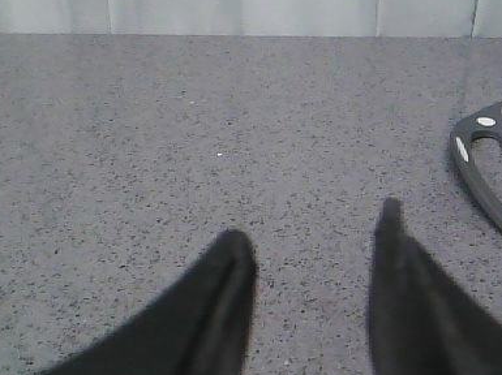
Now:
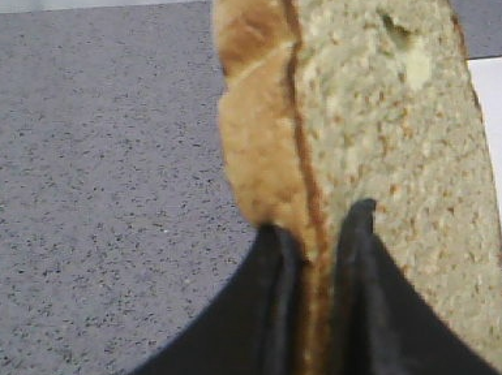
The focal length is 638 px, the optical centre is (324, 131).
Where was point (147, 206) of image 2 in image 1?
[332, 186]
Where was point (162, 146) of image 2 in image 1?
[343, 143]
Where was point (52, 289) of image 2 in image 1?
[257, 235]
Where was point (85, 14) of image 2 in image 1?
[277, 40]
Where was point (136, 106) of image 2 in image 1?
[320, 111]
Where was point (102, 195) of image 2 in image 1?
[294, 174]
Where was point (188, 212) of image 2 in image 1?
[366, 194]
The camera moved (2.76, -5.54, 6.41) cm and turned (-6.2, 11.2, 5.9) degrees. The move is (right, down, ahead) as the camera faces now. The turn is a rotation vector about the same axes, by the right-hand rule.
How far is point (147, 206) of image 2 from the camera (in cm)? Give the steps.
Match in image 1: (332, 186)
Lens distortion: small
Without the rotation = (332, 186) rotated by (6.2, -11.2, -5.9) degrees = (208, 122)
Disparity in y = 122 - 206 = -84 px
Pixels from centre = 122 - 131 = -9 px
Depth = (focal length * move down - pixels from centre * move ahead) / disparity = (638 * (-5.54) - (-9) * 6.41) / (-84) = (-3534.52 - (-57.69)) / (-84) = -3476.83 / (-84) = 41.4 cm
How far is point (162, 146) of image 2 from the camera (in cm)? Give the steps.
Match in image 1: (343, 143)
Lens distortion: small
Without the rotation = (343, 143) rotated by (6.2, -11.2, -5.9) degrees = (215, 78)
Disparity in y = 78 - 146 = -68 px
Pixels from centre = 78 - 131 = -53 px
Depth = (focal length * move down - pixels from centre * move ahead) / disparity = (638 * (-5.54) - (-53) * 6.41) / (-68) = (-3534.52 - (-339.73)) / (-68) = -3194.79 / (-68) = 47.0 cm
